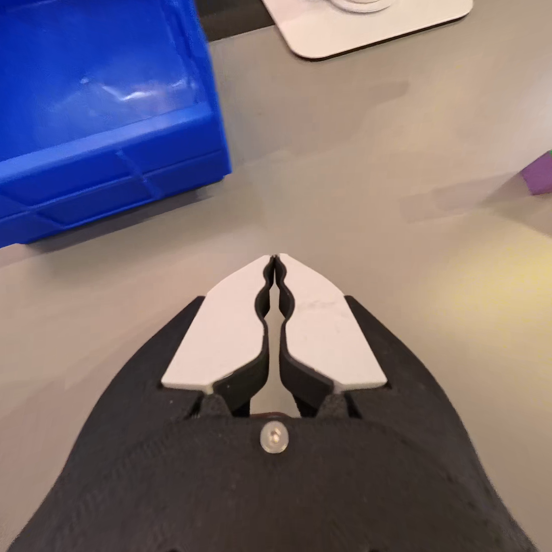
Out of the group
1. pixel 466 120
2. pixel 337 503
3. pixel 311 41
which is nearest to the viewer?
pixel 337 503

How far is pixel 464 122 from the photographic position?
0.23 meters

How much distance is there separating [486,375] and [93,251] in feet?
1.07

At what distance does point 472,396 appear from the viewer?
0.537 ft

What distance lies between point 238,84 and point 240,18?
0.11 m

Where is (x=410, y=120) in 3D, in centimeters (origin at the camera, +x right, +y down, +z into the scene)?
(13.6, -15.7, 23.4)

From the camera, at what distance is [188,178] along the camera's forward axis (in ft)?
0.59

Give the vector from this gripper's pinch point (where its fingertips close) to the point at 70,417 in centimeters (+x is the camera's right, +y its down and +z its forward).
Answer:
(-14.7, 11.2, 2.3)

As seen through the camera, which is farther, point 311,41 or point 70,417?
point 311,41

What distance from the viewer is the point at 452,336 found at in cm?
17.6

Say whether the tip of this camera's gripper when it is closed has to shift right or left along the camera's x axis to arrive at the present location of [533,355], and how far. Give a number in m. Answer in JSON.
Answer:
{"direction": "right", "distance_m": 0.190}

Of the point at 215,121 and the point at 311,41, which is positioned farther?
the point at 311,41

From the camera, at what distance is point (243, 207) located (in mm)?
212

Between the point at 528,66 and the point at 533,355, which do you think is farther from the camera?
the point at 528,66

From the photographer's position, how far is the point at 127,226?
20.9 centimetres

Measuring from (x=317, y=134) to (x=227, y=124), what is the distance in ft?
0.31

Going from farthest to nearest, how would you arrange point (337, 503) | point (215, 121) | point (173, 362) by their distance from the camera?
point (215, 121) → point (173, 362) → point (337, 503)

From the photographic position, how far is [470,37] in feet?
0.87

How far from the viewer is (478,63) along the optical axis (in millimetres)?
253

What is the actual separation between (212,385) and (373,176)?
22.6 centimetres

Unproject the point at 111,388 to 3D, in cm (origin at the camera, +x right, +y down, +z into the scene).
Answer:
(-4.4, 3.0, 6.2)

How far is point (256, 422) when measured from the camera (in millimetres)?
51

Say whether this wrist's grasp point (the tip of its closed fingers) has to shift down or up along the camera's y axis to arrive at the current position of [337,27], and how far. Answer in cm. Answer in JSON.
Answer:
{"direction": "up", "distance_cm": 27.8}

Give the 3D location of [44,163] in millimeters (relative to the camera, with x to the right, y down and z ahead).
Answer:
(-134, -65, 134)

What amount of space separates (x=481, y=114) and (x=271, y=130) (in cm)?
21.3

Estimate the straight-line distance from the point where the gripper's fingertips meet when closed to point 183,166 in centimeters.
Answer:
9.9

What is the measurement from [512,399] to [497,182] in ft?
0.60
